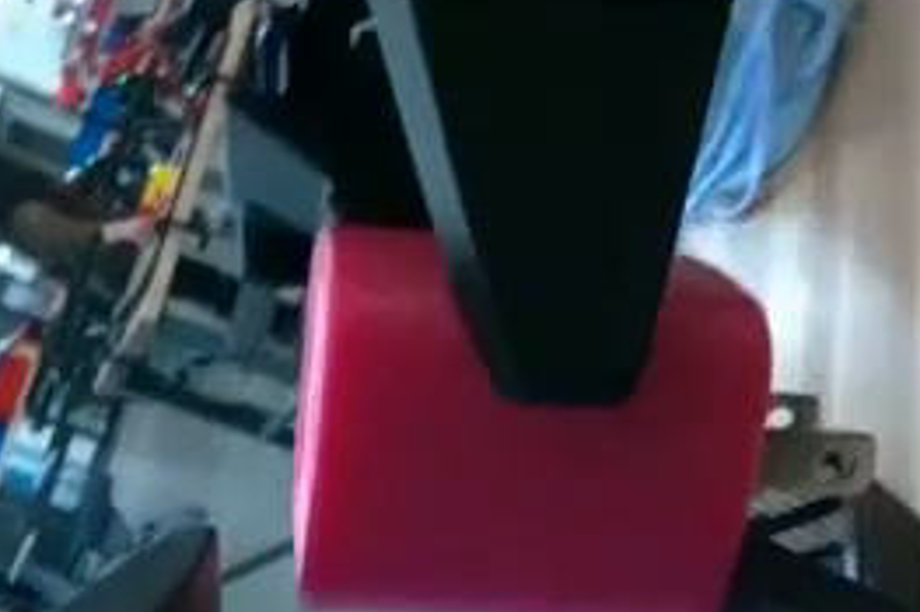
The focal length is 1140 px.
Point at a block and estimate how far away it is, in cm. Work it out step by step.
Pixel: (522, 466)
Edges: (300, 414), (760, 456)
Size in the image = √((760 − 300)² + (456 − 414)²) = 462 px
True size ≈ 3.8 cm
Depth = focal length × true size ÷ size in the image = 1140 × 3.8 ÷ 462 = 9.4 cm
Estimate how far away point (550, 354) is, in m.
0.087
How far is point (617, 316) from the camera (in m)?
0.087
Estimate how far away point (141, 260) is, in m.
3.638
